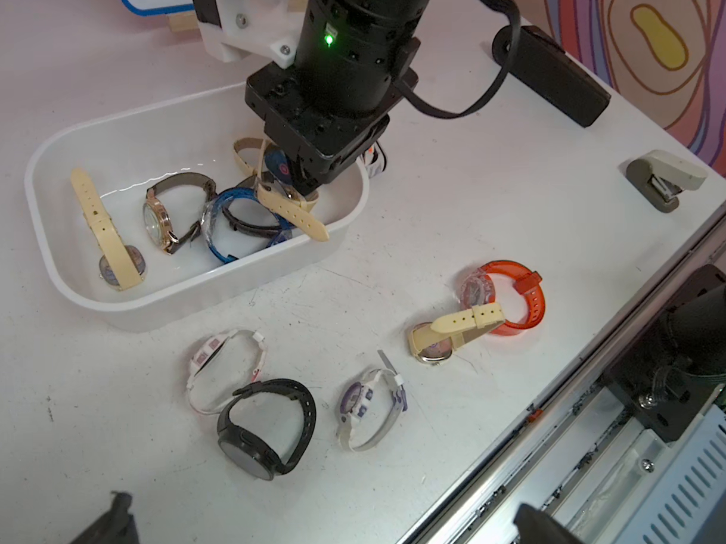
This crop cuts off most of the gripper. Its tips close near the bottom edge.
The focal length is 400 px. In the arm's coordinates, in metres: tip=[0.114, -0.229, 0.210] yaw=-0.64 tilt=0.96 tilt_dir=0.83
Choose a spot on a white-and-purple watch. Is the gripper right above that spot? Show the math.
White-and-purple watch: pixel (366, 401)
Going straight down, the gripper lands at: (280, 531)
Error right in the image ≈ 0.056 m
Error up in the image ≈ 0.078 m
Image right, in the arm's axes = (cos(yaw), sin(yaw)) = (cos(-0.64), sin(-0.64)) = (0.802, -0.597)
Image up, in the arm's axes = (-sin(yaw), cos(yaw)) = (0.597, 0.802)
Move = error right · image right + error up · image up = 0.056 · (0.802, -0.597) + 0.078 · (0.597, 0.802) = (0.091, 0.029) m
Goal = tip + move = (0.114, -0.229) + (0.091, 0.029) = (0.205, -0.200) m
Distance to move = √(0.091² + 0.029²) = 0.096 m
Lined up (within 0.02 m)? 0.096 ≥ 0.02, so no
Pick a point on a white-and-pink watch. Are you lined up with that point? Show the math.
White-and-pink watch: pixel (223, 365)
Going straight down, the gripper lands at: (280, 531)
Error right in the image ≈ -0.050 m
Error up in the image ≈ 0.109 m
Image right, in the arm's axes = (cos(yaw), sin(yaw)) = (cos(-0.64), sin(-0.64)) = (0.802, -0.597)
Image up, in the arm's axes = (-sin(yaw), cos(yaw)) = (0.597, 0.802)
Move = error right · image right + error up · image up = -0.050 · (0.802, -0.597) + 0.109 · (0.597, 0.802) = (0.025, 0.117) m
Goal = tip + move = (0.114, -0.229) + (0.025, 0.117) = (0.139, -0.112) m
Distance to move = √(0.025² + 0.117²) = 0.120 m
Lined up (within 0.02 m)? 0.120 ≥ 0.02, so no
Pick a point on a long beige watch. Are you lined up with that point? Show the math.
Long beige watch: pixel (106, 235)
Going straight down, the gripper lands at: (280, 531)
Error right in the image ≈ -0.138 m
Error up in the image ≈ 0.180 m
Image right, in the arm's axes = (cos(yaw), sin(yaw)) = (cos(-0.64), sin(-0.64)) = (0.802, -0.597)
Image up, in the arm's axes = (-sin(yaw), cos(yaw)) = (0.597, 0.802)
Move = error right · image right + error up · image up = -0.138 · (0.802, -0.597) + 0.180 · (0.597, 0.802) = (-0.003, 0.227) m
Goal = tip + move = (0.114, -0.229) + (-0.003, 0.227) = (0.111, -0.002) m
Distance to move = √((-0.003)² + 0.227²) = 0.227 m
Lined up (within 0.02 m)? 0.227 ≥ 0.02, so no
